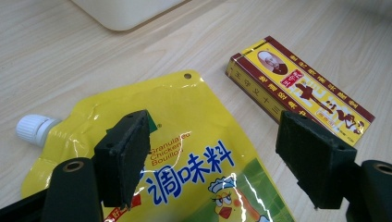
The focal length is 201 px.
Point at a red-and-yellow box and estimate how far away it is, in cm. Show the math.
Position in the image: (300, 91)
Edges: (240, 52), (355, 142)
Apparent size = √((355 − 240)² + (142 − 52)²) = 146 px
Physical size ≈ 11.8 cm
Depth = focal length × physical size / apparent size = 201 × 11.8 / 146 = 16.2 cm
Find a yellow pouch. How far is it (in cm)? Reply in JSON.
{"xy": [185, 153], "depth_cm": 13.5}
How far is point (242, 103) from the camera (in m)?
0.19
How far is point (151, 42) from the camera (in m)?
0.21
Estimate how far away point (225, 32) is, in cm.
23.8
